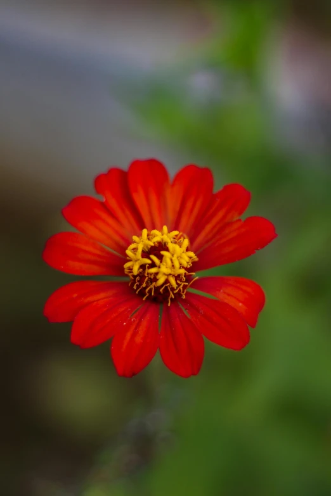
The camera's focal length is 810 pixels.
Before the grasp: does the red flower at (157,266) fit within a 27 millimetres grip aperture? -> No.
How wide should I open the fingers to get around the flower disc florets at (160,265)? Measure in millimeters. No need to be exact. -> 15
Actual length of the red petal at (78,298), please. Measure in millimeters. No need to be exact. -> 17
